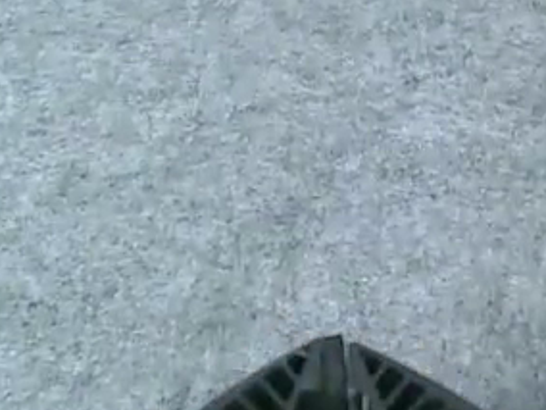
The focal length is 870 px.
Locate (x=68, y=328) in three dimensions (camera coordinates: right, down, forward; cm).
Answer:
(-5.7, 3.5, 25.5)

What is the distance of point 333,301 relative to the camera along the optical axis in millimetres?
245

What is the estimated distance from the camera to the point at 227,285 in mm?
253

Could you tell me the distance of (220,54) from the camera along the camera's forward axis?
304mm

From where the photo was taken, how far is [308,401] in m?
0.114

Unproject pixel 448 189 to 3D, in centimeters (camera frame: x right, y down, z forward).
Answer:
(5.3, -0.5, 26.0)

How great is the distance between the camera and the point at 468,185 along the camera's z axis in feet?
0.850

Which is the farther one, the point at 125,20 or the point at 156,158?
the point at 125,20

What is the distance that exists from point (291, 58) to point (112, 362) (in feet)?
0.383

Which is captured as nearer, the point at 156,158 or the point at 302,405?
the point at 302,405

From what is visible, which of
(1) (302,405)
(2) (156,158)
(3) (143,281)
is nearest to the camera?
(1) (302,405)

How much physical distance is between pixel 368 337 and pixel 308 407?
12.6 cm

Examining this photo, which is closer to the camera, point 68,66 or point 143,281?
point 143,281

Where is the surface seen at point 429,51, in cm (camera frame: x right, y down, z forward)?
(5.3, -5.3, 29.2)

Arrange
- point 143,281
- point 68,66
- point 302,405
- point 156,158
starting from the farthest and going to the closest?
point 68,66, point 156,158, point 143,281, point 302,405

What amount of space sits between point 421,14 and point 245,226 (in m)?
0.103

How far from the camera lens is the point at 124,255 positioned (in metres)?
0.264

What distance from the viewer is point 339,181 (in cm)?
26.7

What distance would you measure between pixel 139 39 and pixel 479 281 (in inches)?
5.90

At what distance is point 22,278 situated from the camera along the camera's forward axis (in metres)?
0.266

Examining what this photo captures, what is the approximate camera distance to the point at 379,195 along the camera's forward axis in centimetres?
26.2

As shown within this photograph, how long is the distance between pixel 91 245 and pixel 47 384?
1.70 inches

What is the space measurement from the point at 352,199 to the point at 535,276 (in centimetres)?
6.0
